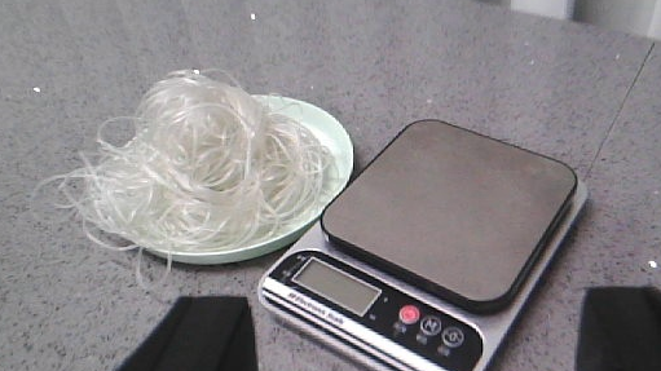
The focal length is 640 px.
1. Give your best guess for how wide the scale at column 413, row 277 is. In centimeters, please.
About 14.1 centimeters.
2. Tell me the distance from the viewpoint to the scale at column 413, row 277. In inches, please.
About 15.2 inches.
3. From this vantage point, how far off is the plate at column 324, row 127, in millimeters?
About 525 millimeters.
